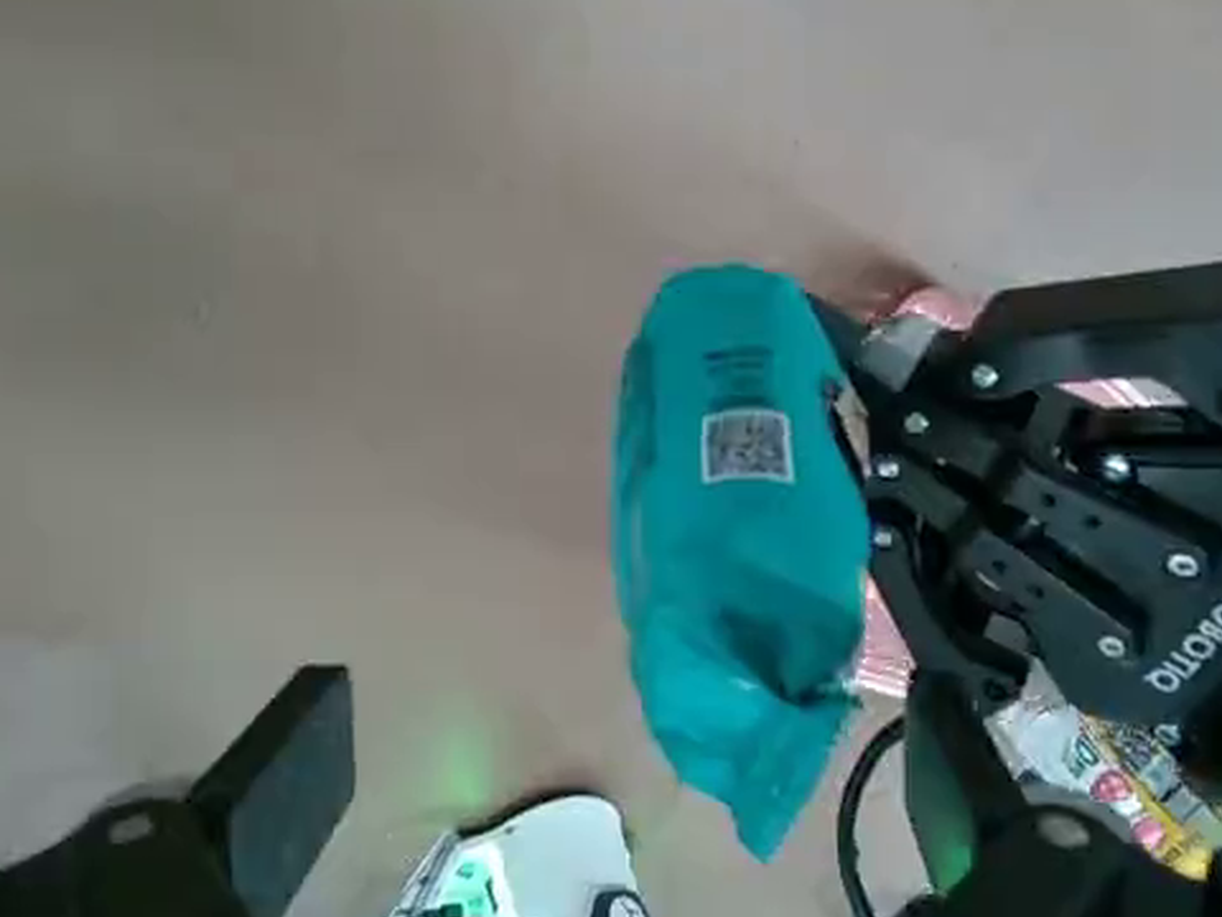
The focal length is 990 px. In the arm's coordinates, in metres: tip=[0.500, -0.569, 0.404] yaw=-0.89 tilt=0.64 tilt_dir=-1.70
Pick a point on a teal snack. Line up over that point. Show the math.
Teal snack: at (742, 520)
Spot straight below the gripper: (631, 682)
Error right in the picture ≈ 0.023 m
Error up in the picture ≈ 0.020 m
Picture right, in the arm's axes = (cos(yaw), sin(yaw)) = (cos(-0.89), sin(-0.89)) = (0.629, -0.777)
Picture up, in the arm's axes = (-sin(yaw), cos(yaw)) = (0.777, 0.629)
Move = error right × picture right + error up × picture up = 0.023 × (0.629, -0.777) + 0.020 × (0.777, 0.629) = (0.030, -0.005) m
Target = tip + move = (0.500, -0.569) + (0.030, -0.005) = (0.530, -0.574) m
Length of the move = √(0.030² + (-0.005)²) = 0.030 m
Lined up before moving (within 0.02 m)? 0.030 ≥ 0.02, so no
